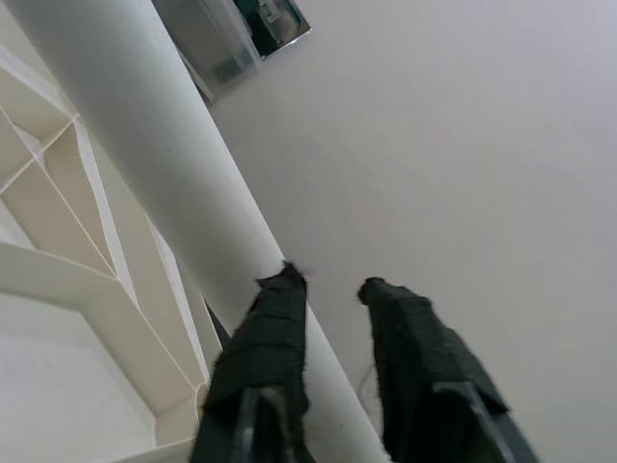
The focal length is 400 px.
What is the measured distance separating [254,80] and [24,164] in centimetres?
69.8

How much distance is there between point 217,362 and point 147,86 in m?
0.062

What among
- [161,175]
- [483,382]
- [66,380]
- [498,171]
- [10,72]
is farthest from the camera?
[498,171]

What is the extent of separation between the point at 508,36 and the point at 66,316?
0.892 meters

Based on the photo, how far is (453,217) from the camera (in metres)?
0.746

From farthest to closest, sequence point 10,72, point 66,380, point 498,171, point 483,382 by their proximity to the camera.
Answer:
point 498,171 > point 10,72 > point 66,380 > point 483,382

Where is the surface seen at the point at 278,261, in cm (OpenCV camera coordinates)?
(-0.8, 0.8, 10.5)

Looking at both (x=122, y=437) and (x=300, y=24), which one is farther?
(x=300, y=24)

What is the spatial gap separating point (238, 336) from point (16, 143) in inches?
9.98

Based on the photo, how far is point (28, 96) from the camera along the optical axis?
29.5 centimetres

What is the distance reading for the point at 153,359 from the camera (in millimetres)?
270

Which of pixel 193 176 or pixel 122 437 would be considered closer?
pixel 193 176

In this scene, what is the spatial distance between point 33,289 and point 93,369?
0.184 ft

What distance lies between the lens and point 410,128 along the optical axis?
0.801 m

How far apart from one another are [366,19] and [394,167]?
342mm

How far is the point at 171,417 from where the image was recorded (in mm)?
266

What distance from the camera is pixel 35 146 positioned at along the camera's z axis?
292 millimetres

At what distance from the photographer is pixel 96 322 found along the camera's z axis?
253mm

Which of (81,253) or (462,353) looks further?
(81,253)

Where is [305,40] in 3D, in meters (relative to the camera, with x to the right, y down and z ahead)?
(-0.005, -0.419, 0.872)

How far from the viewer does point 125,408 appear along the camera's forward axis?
0.239 meters

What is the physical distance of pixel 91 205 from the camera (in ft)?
0.976

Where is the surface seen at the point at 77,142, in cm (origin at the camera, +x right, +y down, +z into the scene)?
(-19.4, -7.5, 33.7)
